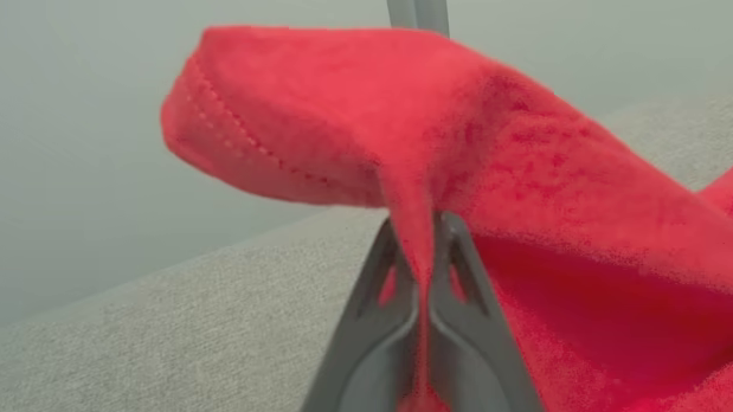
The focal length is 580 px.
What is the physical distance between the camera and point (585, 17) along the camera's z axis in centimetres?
63.3

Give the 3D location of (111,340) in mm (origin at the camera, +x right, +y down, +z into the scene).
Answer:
(-124, 66, 290)

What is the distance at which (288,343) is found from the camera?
261 millimetres

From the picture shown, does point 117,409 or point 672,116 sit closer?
point 117,409

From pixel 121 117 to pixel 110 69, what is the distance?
0.044 meters

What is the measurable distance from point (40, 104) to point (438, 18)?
14.29 inches

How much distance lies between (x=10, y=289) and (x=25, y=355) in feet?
1.008

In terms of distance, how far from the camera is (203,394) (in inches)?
9.80

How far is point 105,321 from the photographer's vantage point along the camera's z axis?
30.3cm

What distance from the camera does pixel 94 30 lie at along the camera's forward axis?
46.5cm

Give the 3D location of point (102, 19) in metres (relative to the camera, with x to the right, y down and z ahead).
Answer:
(-0.207, -0.148, 0.463)

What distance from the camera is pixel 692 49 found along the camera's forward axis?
0.723m

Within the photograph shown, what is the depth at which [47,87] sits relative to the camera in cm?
47.5

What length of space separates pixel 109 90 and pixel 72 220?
0.432 ft

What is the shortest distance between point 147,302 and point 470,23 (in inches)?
16.89

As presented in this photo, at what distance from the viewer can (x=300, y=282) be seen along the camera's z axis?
294mm

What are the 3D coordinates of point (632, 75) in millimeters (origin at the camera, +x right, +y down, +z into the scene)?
(339, -167, 708)

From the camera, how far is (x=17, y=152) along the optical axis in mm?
492

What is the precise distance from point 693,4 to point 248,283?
26.37 inches
